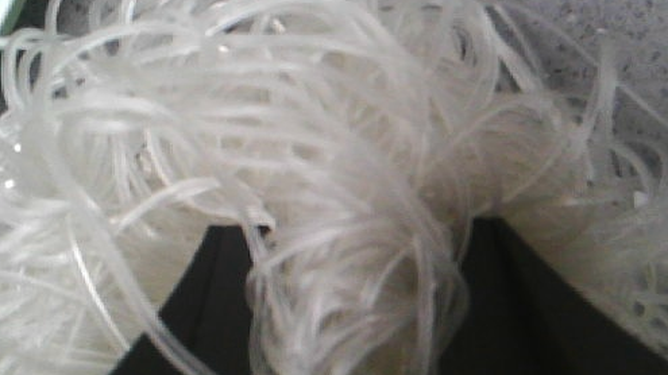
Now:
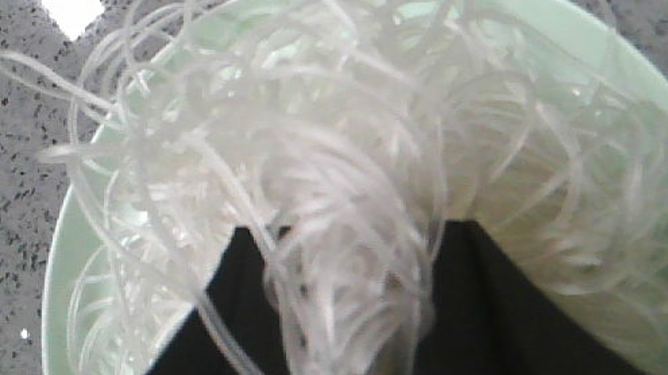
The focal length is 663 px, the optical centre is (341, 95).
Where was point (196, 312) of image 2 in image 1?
on the gripper
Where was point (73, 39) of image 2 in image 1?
out of view
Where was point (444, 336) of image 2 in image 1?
on the gripper
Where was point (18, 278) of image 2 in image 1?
out of view
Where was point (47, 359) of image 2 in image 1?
out of view
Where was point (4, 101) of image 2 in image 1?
out of view
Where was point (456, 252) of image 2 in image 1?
on the gripper
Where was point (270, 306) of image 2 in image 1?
on the gripper
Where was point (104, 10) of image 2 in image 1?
out of view
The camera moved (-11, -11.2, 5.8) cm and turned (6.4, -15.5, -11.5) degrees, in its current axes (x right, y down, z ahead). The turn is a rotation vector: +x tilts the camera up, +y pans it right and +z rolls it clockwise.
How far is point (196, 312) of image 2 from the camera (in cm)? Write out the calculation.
In image 1: it moves with the camera, so can't triangulate
Estimated depth: about 8.9 cm
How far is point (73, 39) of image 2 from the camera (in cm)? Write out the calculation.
In image 1: out of view, so can't triangulate
Estimated depth: about 23.8 cm
